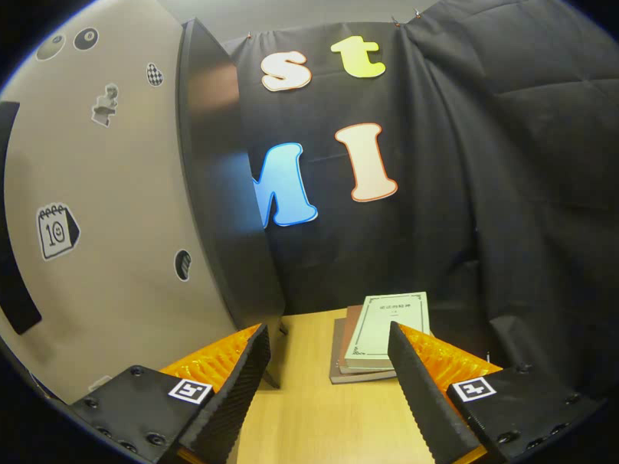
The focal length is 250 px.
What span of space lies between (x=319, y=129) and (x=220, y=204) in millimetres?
541

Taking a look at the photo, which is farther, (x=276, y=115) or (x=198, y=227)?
(x=276, y=115)

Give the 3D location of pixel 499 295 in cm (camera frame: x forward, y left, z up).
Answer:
(57.7, -58.9, -23.5)

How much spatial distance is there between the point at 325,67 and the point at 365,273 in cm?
89.2

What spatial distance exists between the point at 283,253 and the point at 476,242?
66.4 centimetres

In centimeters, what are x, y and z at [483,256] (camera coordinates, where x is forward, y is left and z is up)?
(62.6, -54.1, -9.3)

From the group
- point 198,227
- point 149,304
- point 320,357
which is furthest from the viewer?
point 320,357

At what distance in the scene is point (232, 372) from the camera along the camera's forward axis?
0.084 metres

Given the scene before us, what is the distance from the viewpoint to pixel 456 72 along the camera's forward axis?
1.742 ft

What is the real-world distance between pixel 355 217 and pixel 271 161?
352 millimetres

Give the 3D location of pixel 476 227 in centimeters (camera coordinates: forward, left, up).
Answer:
(63.9, -52.2, 1.2)

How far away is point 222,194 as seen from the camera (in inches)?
16.08

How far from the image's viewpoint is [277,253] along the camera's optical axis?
2.701ft

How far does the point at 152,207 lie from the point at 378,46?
3.412 feet

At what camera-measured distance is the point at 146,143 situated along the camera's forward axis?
0.737ft

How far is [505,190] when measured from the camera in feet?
1.707

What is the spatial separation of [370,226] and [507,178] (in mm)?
477

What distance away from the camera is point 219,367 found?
3.42 inches

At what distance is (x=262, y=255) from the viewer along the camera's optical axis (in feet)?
1.930

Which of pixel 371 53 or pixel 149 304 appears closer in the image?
pixel 149 304

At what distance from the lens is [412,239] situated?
791 millimetres

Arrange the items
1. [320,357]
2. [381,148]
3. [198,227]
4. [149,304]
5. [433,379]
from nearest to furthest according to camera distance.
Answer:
[433,379] → [149,304] → [198,227] → [320,357] → [381,148]

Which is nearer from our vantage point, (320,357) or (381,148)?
(320,357)
